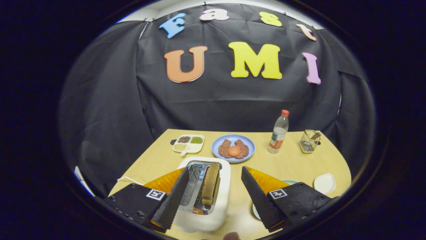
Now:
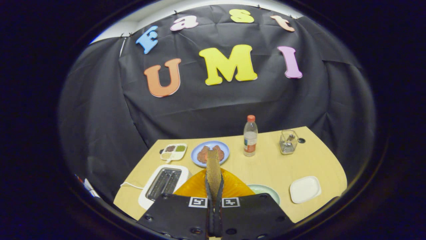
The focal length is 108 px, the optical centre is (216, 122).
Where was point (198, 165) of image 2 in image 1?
hidden
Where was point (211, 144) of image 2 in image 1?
[232, 138]
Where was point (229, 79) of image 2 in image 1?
[256, 74]
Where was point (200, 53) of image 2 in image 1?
[230, 45]
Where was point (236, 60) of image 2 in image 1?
[264, 57]
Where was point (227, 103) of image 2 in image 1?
[251, 98]
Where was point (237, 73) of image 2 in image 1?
[264, 70]
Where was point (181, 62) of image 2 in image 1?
[208, 51]
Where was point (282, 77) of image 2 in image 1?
[304, 80]
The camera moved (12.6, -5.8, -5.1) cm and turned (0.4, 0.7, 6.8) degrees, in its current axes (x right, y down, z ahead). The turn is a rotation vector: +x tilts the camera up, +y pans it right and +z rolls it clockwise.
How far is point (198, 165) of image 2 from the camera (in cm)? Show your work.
In image 1: hidden, so can't triangulate
Estimated depth ≈ 49.5 cm
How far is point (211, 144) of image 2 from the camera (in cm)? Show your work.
In image 1: (232, 138)
Lens distortion: too large to triangulate
Estimated depth ≈ 63.0 cm
